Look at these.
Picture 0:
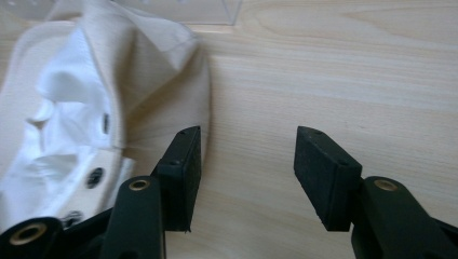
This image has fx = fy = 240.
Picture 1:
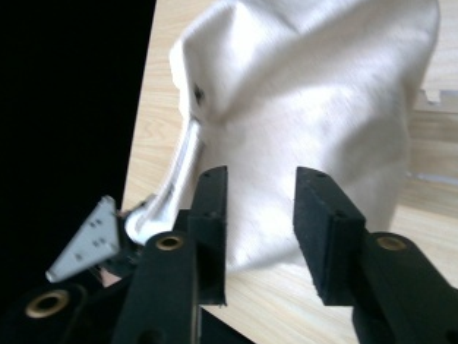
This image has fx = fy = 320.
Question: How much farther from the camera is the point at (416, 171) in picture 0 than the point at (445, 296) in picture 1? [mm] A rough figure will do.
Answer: 82mm

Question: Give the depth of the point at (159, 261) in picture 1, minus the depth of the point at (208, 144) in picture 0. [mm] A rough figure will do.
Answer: -115mm

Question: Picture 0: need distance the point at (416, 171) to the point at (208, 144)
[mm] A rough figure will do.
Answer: 134mm

